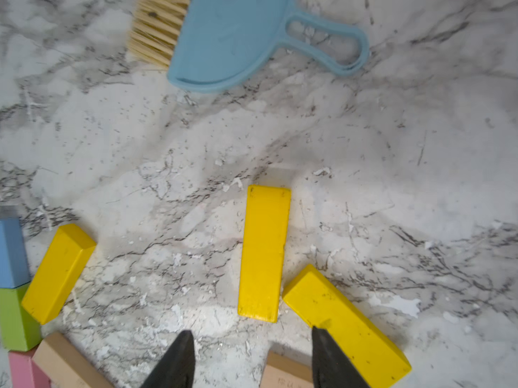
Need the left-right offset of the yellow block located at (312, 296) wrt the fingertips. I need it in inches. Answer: That's 1.7in right.
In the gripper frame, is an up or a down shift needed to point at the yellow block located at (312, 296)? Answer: Move down.
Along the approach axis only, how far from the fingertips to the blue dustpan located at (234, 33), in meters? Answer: 0.129m.
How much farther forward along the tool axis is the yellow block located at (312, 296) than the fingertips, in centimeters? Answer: Estimated 6.0cm.
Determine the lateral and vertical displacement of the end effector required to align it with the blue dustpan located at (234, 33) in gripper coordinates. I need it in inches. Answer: You'd move 0.4in left and 4.6in up.
